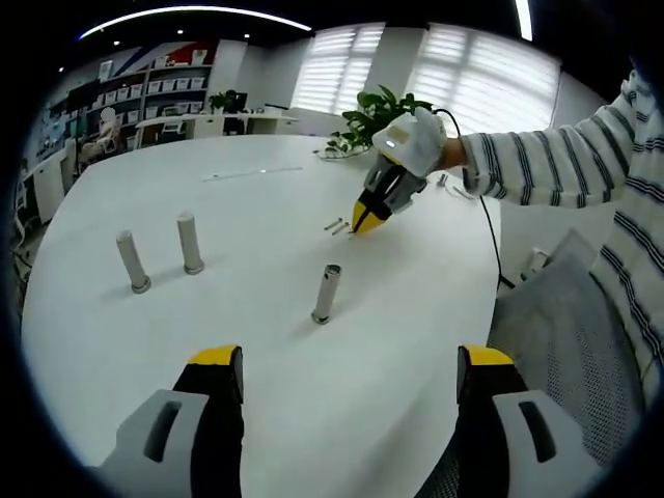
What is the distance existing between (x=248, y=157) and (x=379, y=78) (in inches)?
106.42

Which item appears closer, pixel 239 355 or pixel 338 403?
pixel 239 355

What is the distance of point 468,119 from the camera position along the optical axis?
5.837 ft

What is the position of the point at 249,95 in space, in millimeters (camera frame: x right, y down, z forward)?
(-2270, -3694, 3813)

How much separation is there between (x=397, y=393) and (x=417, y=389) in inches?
0.82

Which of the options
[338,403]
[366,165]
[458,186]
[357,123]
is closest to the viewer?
[338,403]

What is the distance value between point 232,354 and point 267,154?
71.5cm

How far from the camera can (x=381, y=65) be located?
2.11m

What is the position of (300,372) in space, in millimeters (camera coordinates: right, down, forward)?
(-37, 96, 155)

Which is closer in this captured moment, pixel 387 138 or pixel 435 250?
pixel 387 138

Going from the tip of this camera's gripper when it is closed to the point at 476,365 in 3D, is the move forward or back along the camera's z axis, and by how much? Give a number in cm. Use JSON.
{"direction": "back", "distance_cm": 3.6}

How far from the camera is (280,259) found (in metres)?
0.26

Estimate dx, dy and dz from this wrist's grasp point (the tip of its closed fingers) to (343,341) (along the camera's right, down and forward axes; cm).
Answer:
(-0.6, 2.3, 7.5)

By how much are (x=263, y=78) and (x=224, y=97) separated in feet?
7.95

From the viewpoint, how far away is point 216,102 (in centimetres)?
216.0

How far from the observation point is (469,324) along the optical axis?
0.811ft

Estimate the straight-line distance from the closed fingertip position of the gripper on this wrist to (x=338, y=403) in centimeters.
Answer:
6.3

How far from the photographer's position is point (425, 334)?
22.0 centimetres

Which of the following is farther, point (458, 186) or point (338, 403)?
point (458, 186)

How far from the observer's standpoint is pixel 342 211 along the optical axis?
16.32 inches

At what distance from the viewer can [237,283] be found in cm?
21.0

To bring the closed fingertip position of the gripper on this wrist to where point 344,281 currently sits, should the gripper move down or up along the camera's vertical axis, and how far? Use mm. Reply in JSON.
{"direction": "up", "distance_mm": 25}

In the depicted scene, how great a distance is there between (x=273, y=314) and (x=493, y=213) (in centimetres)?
113.1

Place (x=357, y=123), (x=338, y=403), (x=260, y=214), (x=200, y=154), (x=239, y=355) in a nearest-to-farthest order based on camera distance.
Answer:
1. (x=239, y=355)
2. (x=338, y=403)
3. (x=260, y=214)
4. (x=200, y=154)
5. (x=357, y=123)

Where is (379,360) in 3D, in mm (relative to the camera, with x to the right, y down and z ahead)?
(30, 98, 182)

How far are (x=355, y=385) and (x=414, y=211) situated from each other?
466 mm

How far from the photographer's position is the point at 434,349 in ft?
0.67
